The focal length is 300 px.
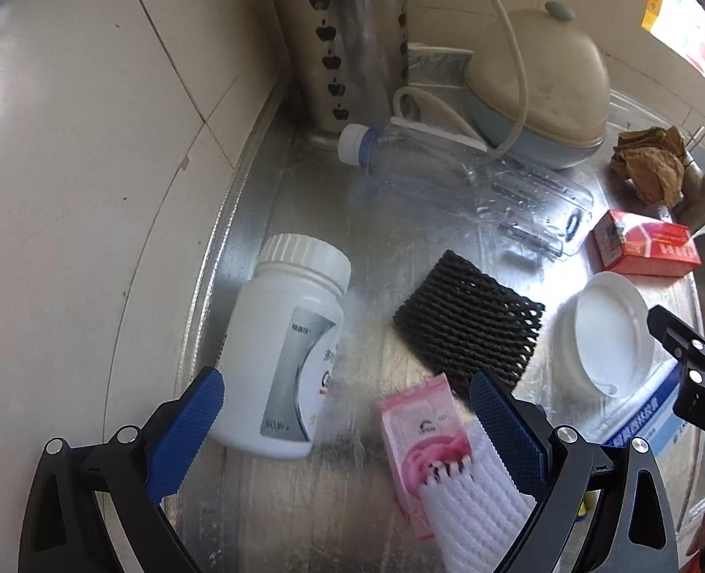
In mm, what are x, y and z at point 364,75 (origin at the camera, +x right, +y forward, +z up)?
(10, 189, 157)

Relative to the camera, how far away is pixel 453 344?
0.549ft

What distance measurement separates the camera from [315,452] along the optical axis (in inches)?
6.46

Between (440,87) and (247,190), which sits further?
(440,87)

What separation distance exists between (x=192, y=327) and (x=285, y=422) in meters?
0.076

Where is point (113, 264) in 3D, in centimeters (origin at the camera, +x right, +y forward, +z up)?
(-10.1, 10.0, 1.0)

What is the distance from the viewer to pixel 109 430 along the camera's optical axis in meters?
0.091

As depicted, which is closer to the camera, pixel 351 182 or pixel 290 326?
pixel 290 326

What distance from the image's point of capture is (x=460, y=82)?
268mm

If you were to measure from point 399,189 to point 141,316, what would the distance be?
17.5 cm

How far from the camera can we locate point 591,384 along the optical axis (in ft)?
0.507

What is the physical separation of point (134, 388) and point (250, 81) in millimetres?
221

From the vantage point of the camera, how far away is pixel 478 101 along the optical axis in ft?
0.658

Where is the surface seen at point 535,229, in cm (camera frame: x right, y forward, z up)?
(12.5, 17.9, 3.9)

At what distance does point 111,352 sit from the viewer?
0.324ft

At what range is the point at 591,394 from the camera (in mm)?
152

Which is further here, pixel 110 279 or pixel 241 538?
pixel 241 538

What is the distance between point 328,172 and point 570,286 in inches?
8.38

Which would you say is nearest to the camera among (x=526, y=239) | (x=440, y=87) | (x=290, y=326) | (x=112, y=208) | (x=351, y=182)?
(x=112, y=208)

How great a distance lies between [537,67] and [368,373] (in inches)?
9.82

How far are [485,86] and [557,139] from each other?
0.225 feet

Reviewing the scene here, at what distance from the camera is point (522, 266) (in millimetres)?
193

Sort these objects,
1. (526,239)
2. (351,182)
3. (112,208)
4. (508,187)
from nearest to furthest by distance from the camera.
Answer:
(112,208) < (508,187) < (526,239) < (351,182)
